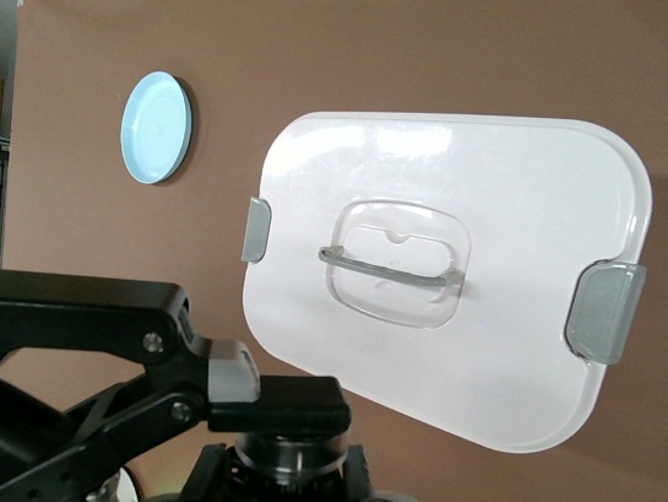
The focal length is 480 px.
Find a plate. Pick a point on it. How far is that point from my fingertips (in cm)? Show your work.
Where the fingertips would meet: at (282, 469), depth ≈ 16.4 cm
Plate: at (157, 113), depth ≈ 80.0 cm
Forward = object depth − fingertip depth = 80.0 − 16.4 = 63.6 cm
Right of the fingertips ≈ -25.5 cm
Down from the fingertips ≈ -37.0 cm
Straight-line distance = √(forward² + right² + down²) = √(63.6² + (-25.5)² + (-37.0)²) = 77.9 cm
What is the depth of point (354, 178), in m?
0.409
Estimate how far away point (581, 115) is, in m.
0.437
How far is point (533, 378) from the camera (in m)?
0.326
